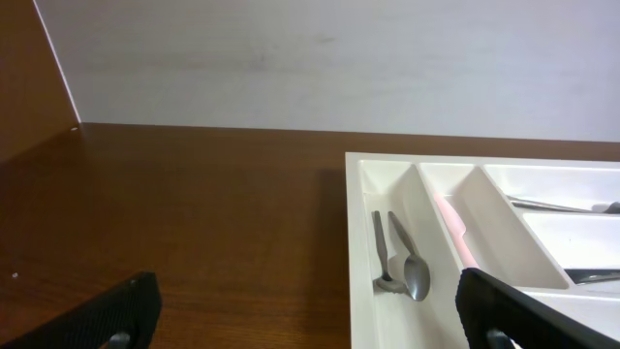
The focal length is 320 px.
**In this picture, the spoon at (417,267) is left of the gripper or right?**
For the spoon at (417,267), it's right.

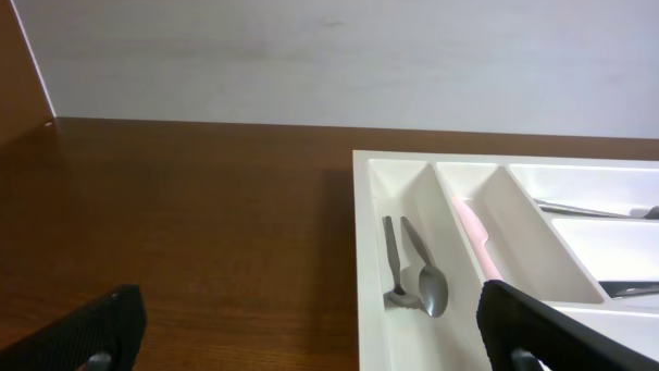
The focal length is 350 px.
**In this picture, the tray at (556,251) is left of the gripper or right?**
For the tray at (556,251), it's right.

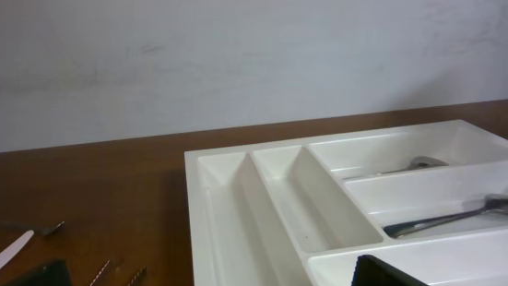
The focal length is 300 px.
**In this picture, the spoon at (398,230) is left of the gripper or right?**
For the spoon at (398,230), it's right.

